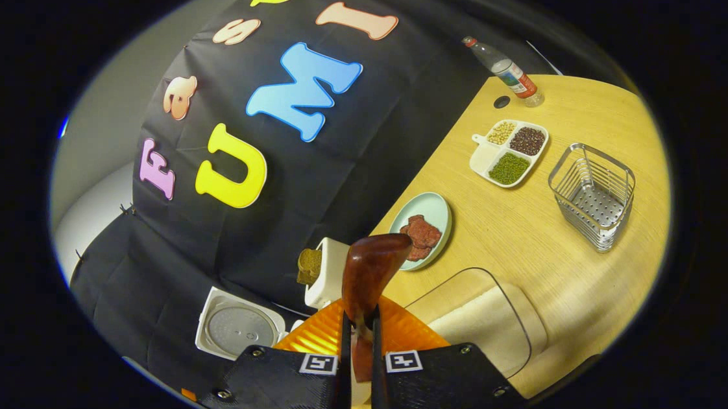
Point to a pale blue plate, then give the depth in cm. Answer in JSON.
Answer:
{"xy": [432, 215], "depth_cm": 46.4}

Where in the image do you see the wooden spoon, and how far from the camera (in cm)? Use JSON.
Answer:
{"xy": [367, 270], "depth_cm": 8.4}

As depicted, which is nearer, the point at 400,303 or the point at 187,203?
the point at 400,303

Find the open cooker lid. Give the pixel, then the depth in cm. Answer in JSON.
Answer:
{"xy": [237, 322], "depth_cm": 37.3}

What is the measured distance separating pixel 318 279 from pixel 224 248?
60.6 cm

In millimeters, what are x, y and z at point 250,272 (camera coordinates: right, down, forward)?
(-520, 354, 808)

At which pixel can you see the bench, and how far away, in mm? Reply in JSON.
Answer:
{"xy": [526, 244], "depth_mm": 233}

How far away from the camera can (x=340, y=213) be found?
2.483ft

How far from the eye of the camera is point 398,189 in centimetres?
72.4

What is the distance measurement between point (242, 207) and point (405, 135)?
672mm

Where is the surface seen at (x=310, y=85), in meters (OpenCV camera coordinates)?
(-0.170, -0.439, 0.553)

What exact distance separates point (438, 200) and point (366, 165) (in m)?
0.31

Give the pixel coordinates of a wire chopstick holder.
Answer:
[593,196]

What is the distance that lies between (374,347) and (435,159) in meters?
0.60

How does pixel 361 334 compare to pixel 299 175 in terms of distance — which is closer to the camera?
pixel 361 334

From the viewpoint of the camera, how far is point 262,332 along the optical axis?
0.40m

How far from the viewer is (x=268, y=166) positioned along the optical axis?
0.67m

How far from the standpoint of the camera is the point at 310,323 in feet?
0.30

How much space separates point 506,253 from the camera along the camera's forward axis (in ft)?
0.85

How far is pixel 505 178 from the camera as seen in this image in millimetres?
310

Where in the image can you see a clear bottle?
(503, 69)

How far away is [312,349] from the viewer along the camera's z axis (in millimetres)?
70

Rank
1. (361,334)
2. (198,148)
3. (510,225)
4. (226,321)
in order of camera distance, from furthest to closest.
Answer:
1. (198,148)
2. (226,321)
3. (510,225)
4. (361,334)
